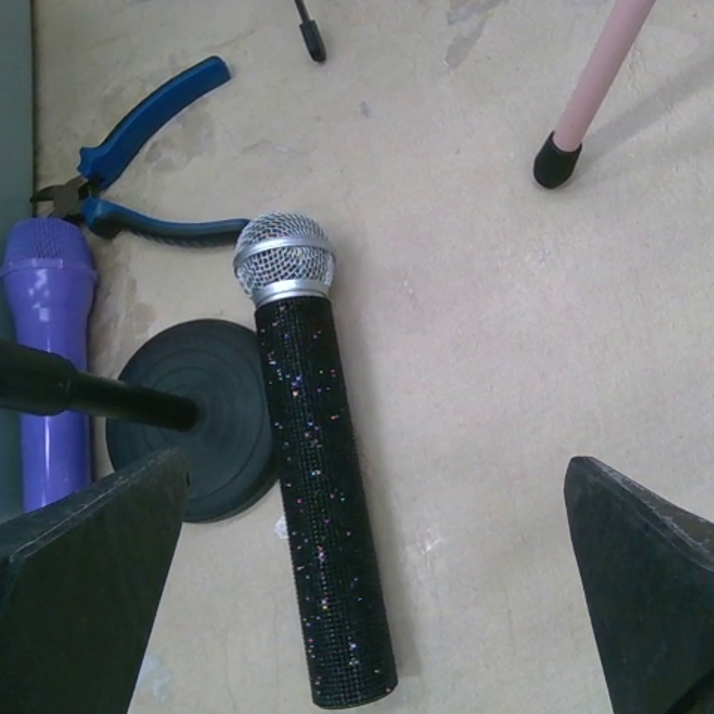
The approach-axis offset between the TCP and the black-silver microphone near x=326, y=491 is 7.0 cm.
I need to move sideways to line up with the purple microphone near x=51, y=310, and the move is 18.6 cm to the left.
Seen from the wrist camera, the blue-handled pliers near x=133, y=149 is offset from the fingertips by 16.4 cm to the left.
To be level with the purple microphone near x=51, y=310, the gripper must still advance 17.1 cm.
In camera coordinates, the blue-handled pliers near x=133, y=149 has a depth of 39.8 cm.
